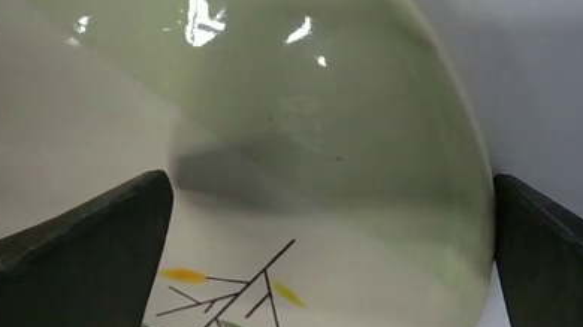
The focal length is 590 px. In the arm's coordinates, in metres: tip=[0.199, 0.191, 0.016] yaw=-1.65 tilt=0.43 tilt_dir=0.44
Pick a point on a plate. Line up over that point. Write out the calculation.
Plate: pixel (105, 2)
Spot straight below the gripper: (327, 187)
Offset right in the image ≈ -0.047 m
Offset up in the image ≈ 0.048 m
Image right, in the arm's axes = (cos(yaw), sin(yaw)) = (cos(-1.65), sin(-1.65)) = (-0.079, -0.997)
Image up, in the arm's axes = (-sin(yaw), cos(yaw)) = (0.997, -0.079)
Move = offset right × image right + offset up × image up = -0.047 × (-0.079, -0.997) + 0.048 × (0.997, -0.079) = (0.052, 0.043) m
Target = tip + move = (0.199, 0.191) + (0.052, 0.043) = (0.251, 0.234) m
Length of the move = √(0.052² + 0.043²) = 0.067 m
Already lined up (within 0.02 m)? 0.067 ≥ 0.02, so no
